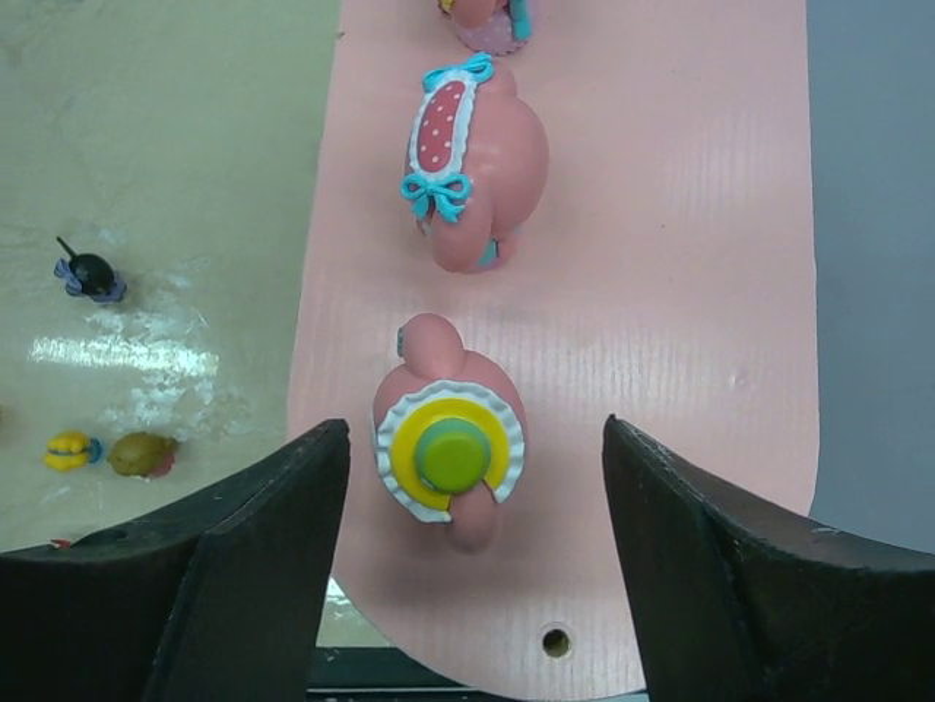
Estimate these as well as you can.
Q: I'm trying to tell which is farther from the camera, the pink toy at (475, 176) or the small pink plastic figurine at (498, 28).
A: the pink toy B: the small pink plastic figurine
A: B
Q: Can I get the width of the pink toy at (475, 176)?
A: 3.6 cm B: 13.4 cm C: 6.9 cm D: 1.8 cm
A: A
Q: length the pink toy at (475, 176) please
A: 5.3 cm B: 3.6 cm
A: A
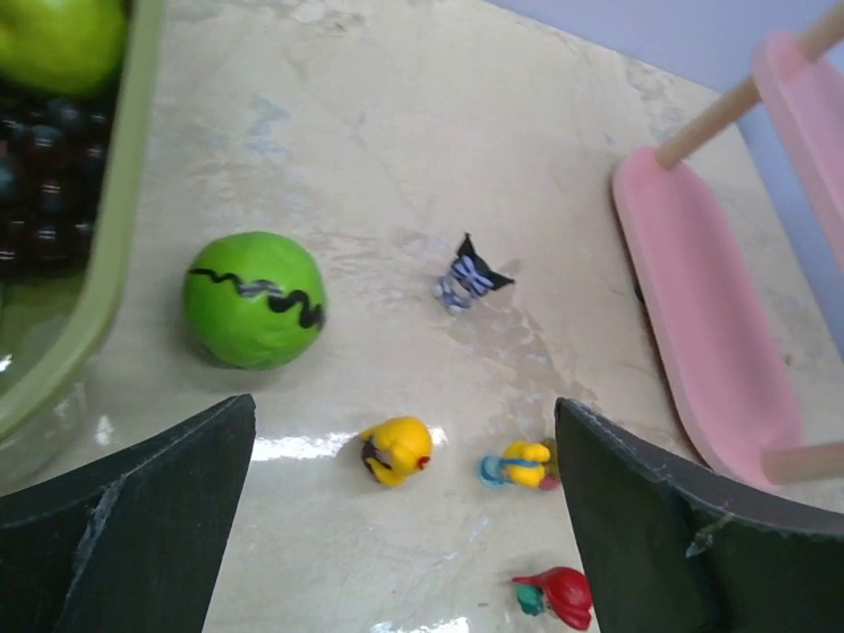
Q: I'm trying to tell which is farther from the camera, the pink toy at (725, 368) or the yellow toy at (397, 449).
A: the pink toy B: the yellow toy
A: A
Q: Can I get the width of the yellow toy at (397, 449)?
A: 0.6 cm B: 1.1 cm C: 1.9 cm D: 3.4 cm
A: D
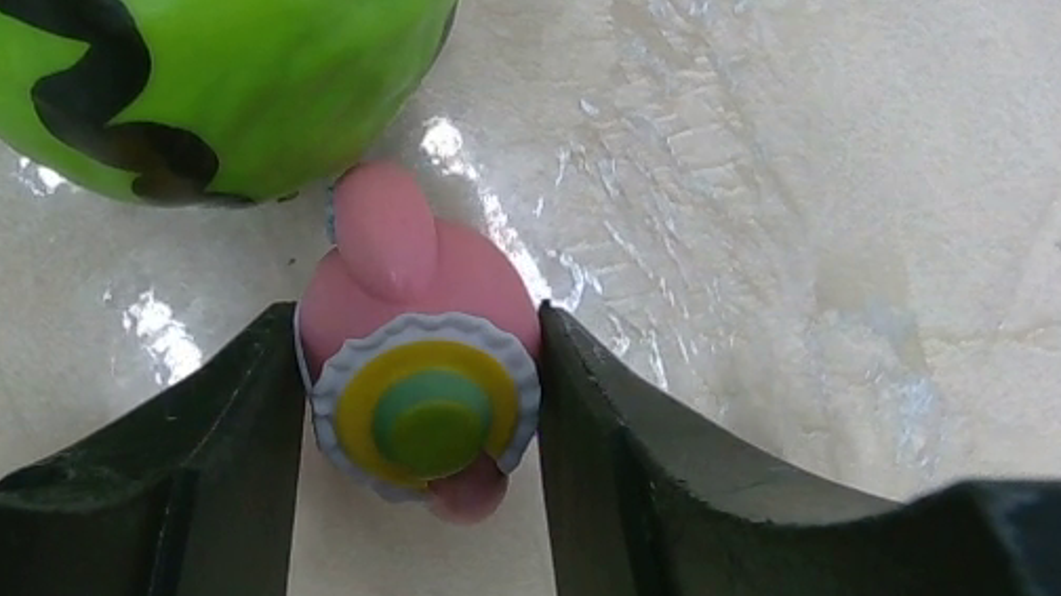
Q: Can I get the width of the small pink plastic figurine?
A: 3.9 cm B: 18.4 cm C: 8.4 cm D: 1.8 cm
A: A
